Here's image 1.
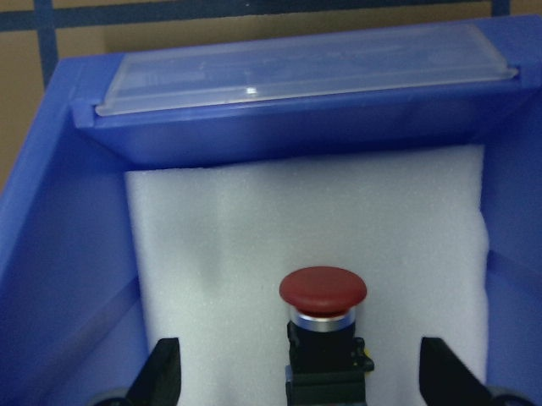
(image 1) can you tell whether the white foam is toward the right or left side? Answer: right
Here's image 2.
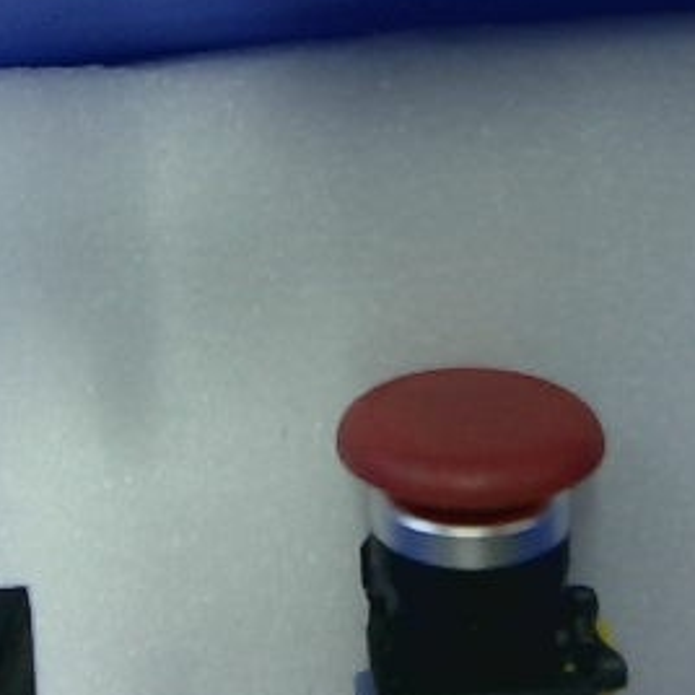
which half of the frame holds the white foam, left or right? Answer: right
